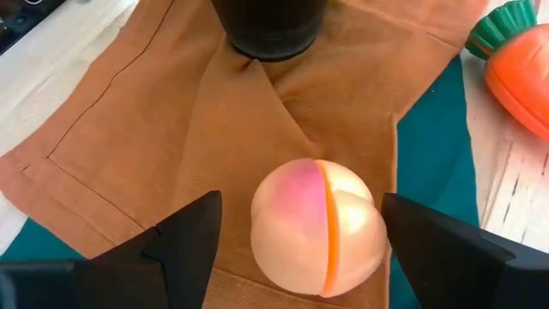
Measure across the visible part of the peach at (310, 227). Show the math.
Real size ≈ 5.0 cm
Edges: (252, 226), (385, 229)
Apparent size = sqrt((385 - 252)^2 + (229 - 226)^2) = 133 px
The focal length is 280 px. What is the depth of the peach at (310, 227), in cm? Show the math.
Depth = focal length * real size / apparent size = 280 * 5.0 / 133 = 10.5 cm
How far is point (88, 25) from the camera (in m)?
0.217
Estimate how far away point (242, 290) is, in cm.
11.6
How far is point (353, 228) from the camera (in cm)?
9.7
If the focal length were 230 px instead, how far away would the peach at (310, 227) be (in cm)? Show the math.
Depth = focal length * real size / apparent size = 230 * 5.0 / 133 = 8.6 cm
